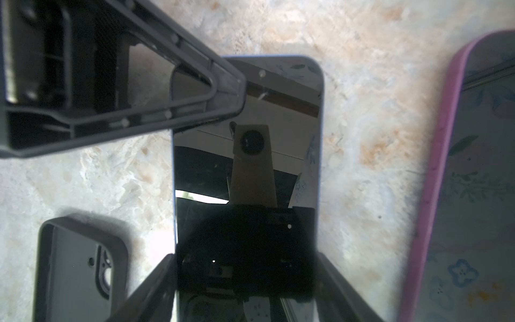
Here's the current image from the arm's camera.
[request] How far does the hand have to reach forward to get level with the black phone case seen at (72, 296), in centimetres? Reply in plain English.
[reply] Projected onto the approach axis, the distance from the fingertips to the black phone case seen at (72, 296) comes to 1.9 centimetres.
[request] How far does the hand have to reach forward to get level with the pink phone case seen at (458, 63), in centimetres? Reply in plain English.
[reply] Projected onto the approach axis, the distance from the fingertips to the pink phone case seen at (458, 63) comes to 2.2 centimetres.
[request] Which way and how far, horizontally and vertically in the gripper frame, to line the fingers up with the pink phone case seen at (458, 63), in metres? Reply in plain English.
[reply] Aligning the claw with the pink phone case seen at (458, 63) in the gripper's frame takes 0.091 metres right and 0.088 metres up.
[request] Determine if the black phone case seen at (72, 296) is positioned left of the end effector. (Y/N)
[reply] Y
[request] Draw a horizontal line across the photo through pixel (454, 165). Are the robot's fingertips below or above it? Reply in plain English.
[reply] In the photo, the robot's fingertips are below pixel (454, 165).
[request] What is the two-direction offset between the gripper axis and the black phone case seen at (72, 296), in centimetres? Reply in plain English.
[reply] The sideways and vertical offset from the gripper's axis to the black phone case seen at (72, 296) is 13.1 centimetres left and 6.2 centimetres down.
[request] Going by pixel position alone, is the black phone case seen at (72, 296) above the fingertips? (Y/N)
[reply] N.
